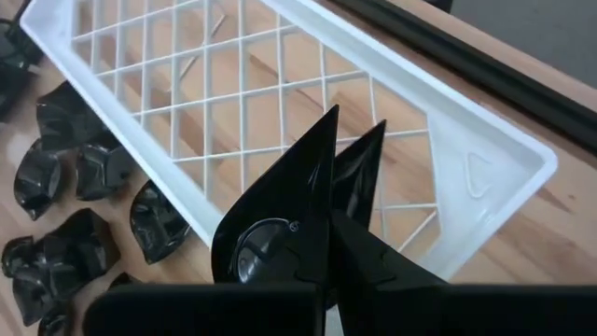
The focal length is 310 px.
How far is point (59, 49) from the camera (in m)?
0.236
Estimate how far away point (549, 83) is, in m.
0.251
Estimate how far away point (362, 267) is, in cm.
6.6
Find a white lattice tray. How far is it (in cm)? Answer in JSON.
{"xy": [264, 62], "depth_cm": 35.2}
